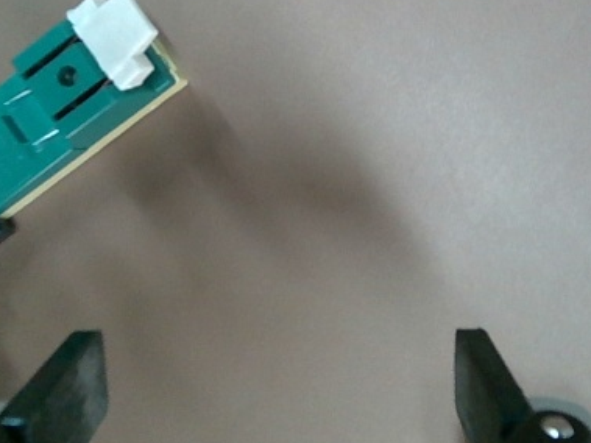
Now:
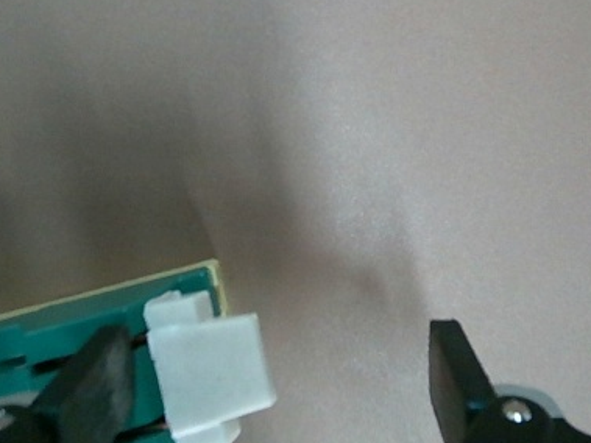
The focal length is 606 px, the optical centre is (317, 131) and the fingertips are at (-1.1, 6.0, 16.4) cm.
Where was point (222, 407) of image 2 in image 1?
[127, 47]
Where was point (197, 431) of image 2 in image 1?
[120, 67]
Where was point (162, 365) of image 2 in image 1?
[88, 40]
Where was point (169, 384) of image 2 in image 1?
[95, 48]
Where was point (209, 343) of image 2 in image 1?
[108, 15]
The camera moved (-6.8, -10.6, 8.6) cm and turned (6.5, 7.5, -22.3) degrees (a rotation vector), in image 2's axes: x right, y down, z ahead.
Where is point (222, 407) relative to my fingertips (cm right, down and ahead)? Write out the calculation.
Same point in image 1: (127, 47)
Lens distortion: small
With the camera's turn undone = (127, 47) rotated by (-6.5, -7.5, 22.3) degrees = (77, 29)
Shift in y = 29 − 407 = -378 px
Pixels from centre = 29 − 131 = -102 px
Depth = (focal length × move down − pixels from centre × move ahead) ÷ shift = (606 × (-10.6) − (-102) × 8.6) ÷ (-378) = (-6423.6 − (-877.2)) ÷ (-378) = -5546.4 ÷ (-378) = 14.7 cm
Right of the camera = (x − centre x) × depth ÷ focal length = (222 − 317) × 14.7 ÷ 606 = -2.3 cm
Down from the camera = (y − centre y) × depth ÷ focal length = (407 − 131) × 14.7 ÷ 606 = 6.7 cm
From the fingertips = (right, down, depth) − fingertips = (-2.3, 6.7, 14.7) − (-1.1, 6.0, 16.4) = (-1.2, 0.7, -1.7) cm
If I closed now, would that point be between the fingertips? yes
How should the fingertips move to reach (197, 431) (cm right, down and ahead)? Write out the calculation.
Same point in image 1: (120, 67)
Lens distortion: small
With the camera's turn undone = (120, 67) rotated by (-6.5, -7.5, 22.3) degrees = (61, 45)
Shift in y = 45 − 431 = -386 px
Pixels from centre = 45 − 131 = -86 px
Depth = (focal length × move down − pixels from centre × move ahead) ÷ shift = (606 × (-10.6) − (-86) × 8.6) ÷ (-386) = (-6423.6 − (-739.6)) ÷ (-386) = -5684 ÷ (-386) = 14.7 cm
Right of the camera = (x − centre x) × depth ÷ focal length = (197 − 317) × 14.7 ÷ 606 = -2.9 cm
Down from the camera = (y − centre y) × depth ÷ focal length = (431 − 131) × 14.7 ÷ 606 = 7.3 cm
From the fingertips = (right, down, depth) − fingertips = (-2.9, 7.3, 14.7) − (-1.1, 6.0, 16.4) = (-1.8, 1.3, -1.7) cm
If I closed now, would that point be between the fingertips? maybe
